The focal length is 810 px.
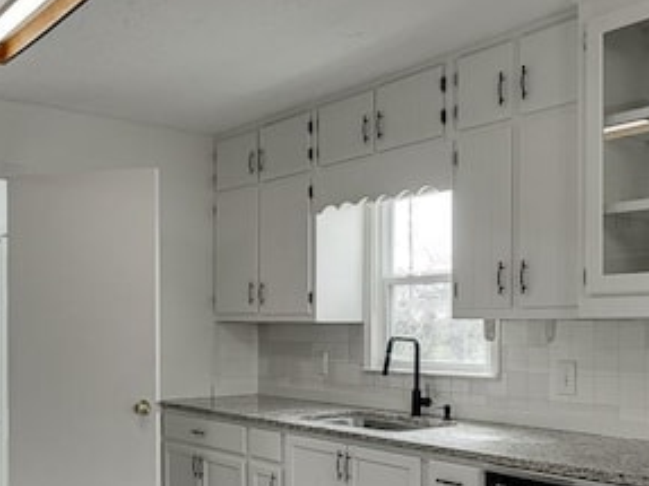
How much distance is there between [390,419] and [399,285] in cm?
71

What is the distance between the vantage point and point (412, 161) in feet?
11.5

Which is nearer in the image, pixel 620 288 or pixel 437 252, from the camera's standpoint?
pixel 620 288

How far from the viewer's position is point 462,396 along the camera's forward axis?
3506 mm

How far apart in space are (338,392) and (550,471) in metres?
1.99

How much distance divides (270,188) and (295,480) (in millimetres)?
1636

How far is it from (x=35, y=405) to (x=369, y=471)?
6.15 feet

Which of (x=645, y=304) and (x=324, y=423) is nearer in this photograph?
(x=645, y=304)

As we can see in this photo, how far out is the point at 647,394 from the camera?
2791 millimetres

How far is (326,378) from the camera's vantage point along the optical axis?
4343mm

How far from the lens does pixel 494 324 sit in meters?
3.35

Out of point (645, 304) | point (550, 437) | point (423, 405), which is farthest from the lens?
point (423, 405)

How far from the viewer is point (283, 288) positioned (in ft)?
13.8

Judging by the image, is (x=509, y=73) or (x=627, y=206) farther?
(x=509, y=73)

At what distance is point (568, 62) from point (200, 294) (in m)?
2.62

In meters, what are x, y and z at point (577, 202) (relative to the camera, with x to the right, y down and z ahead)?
(0.87, -0.14, 2.76)

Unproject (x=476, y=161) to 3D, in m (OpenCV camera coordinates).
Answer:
(0.59, -0.31, 3.17)

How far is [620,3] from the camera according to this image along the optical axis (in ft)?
8.60

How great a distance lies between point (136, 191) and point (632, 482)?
2.70 metres

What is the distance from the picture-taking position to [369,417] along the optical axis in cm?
374

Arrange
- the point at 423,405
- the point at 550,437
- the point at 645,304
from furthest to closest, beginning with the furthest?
1. the point at 423,405
2. the point at 550,437
3. the point at 645,304

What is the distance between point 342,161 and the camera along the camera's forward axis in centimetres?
390

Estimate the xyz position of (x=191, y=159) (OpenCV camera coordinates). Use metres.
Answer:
(-0.76, -0.47, 4.82)
